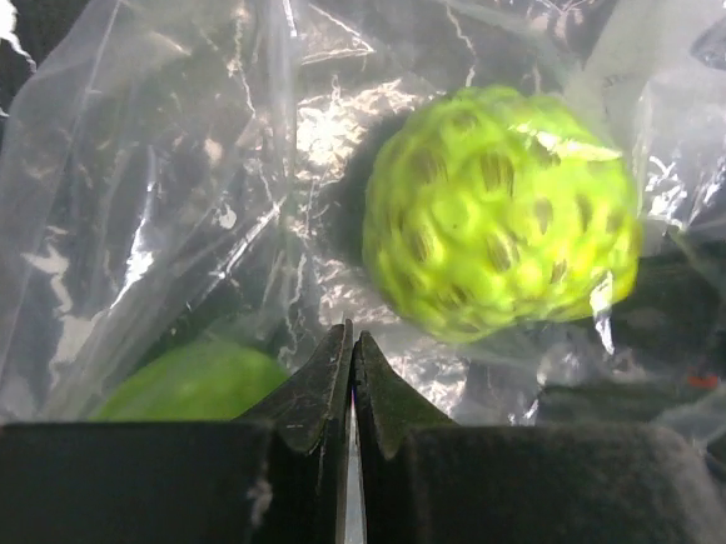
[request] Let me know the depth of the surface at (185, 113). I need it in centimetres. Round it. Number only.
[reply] 15
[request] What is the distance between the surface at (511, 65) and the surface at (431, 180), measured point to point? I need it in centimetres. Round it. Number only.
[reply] 8
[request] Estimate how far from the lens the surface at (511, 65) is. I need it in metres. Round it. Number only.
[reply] 0.18
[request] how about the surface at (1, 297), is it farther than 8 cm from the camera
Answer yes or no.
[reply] yes
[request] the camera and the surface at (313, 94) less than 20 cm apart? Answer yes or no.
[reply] yes
